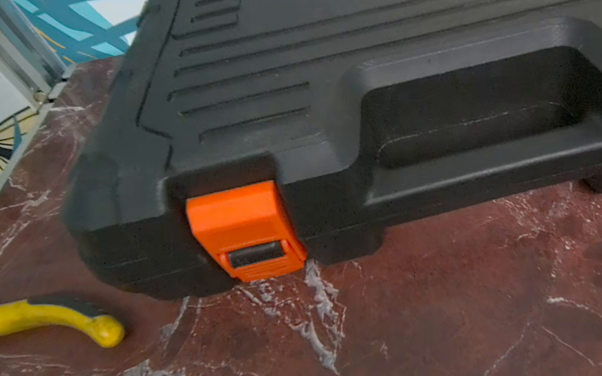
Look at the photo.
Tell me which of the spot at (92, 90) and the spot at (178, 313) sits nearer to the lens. spot at (178, 313)
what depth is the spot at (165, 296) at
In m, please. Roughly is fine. 0.23
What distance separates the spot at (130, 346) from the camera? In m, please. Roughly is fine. 0.24
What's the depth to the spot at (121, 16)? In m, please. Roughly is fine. 0.46
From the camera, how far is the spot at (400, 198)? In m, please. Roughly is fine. 0.18
